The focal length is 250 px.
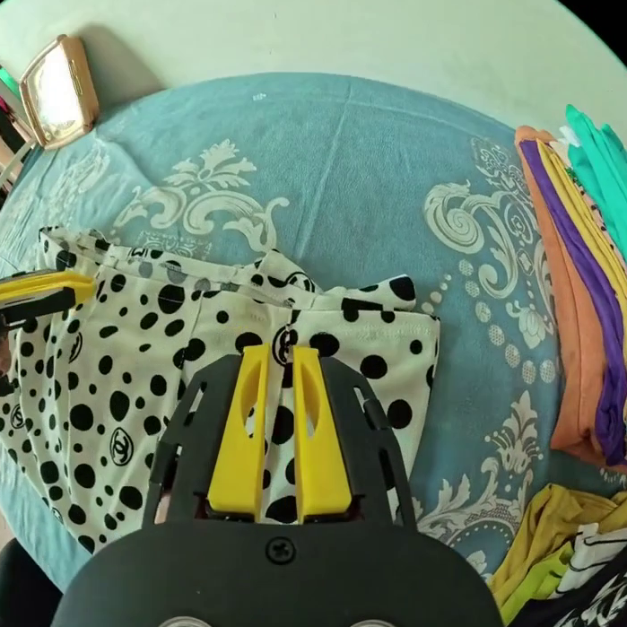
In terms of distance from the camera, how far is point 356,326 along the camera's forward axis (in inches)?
8.73

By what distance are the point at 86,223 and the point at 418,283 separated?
54.6cm

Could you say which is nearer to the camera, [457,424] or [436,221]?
[457,424]

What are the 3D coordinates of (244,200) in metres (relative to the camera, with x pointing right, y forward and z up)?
(-0.085, 0.306, 0.150)

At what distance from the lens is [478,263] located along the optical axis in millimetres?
261

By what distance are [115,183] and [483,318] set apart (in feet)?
2.039

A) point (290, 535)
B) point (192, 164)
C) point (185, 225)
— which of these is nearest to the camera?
point (290, 535)

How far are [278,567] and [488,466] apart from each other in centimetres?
25.2

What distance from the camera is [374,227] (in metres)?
0.282

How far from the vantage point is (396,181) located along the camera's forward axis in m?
0.306

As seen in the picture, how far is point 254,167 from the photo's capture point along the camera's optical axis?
327mm

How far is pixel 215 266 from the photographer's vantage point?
261 millimetres

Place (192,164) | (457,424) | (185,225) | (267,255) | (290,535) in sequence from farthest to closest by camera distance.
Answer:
(192,164) → (185,225) → (267,255) → (457,424) → (290,535)

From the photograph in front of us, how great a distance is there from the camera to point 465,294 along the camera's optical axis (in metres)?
0.249

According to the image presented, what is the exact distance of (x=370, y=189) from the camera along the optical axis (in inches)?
11.88

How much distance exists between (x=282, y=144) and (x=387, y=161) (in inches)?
6.09

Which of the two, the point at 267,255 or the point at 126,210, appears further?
the point at 126,210

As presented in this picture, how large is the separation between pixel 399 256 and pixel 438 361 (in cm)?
11.7

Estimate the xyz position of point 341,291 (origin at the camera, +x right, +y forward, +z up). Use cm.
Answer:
(2.6, 23.8, 2.0)

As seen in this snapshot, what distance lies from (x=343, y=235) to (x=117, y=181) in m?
0.441

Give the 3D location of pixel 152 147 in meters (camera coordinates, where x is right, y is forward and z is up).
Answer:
(-0.301, 0.381, 0.348)

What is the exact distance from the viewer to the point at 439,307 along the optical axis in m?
0.245
